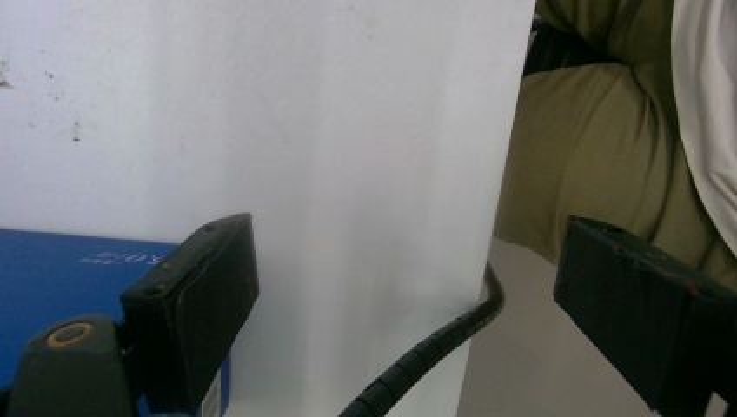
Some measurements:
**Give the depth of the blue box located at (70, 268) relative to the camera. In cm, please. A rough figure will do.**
About 16 cm from the camera.

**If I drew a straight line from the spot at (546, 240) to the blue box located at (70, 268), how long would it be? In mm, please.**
Around 336 mm, point to point.

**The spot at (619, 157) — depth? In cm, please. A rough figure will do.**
28 cm.

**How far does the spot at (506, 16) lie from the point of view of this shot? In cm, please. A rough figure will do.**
I'd estimate 18 cm.

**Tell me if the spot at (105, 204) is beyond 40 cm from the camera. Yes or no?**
no

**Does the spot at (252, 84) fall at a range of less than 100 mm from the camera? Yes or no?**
no

